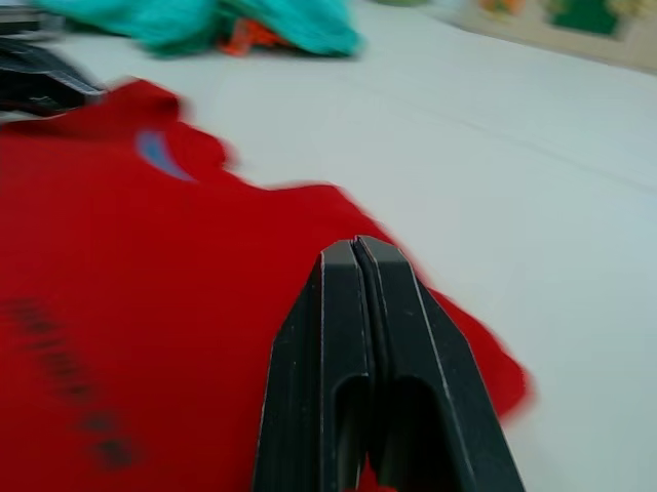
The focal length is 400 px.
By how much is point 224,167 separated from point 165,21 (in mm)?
224

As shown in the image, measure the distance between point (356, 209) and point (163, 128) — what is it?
0.409 ft

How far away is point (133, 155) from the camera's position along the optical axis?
7.59 inches

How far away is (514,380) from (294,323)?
7.4 centimetres

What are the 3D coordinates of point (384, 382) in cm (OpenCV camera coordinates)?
(0.8, 2.0, 5.8)

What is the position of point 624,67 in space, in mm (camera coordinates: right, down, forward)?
(302, -180, 408)

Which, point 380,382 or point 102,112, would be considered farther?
point 102,112

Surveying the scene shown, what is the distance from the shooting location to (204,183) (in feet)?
0.60

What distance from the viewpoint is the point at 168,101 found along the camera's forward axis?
23.9cm

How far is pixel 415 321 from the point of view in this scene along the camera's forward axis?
0.06 m

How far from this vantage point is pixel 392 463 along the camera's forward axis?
6.2cm

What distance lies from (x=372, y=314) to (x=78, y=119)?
212 mm

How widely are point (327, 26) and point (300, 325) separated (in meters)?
0.36

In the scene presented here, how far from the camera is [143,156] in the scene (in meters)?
0.19

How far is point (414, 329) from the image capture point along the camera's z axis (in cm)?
6.2

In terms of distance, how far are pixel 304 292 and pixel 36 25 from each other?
0.46 metres

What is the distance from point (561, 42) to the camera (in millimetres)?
435

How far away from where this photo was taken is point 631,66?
1.321 ft

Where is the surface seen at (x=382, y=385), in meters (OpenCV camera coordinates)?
(0.008, 0.021, 0.058)
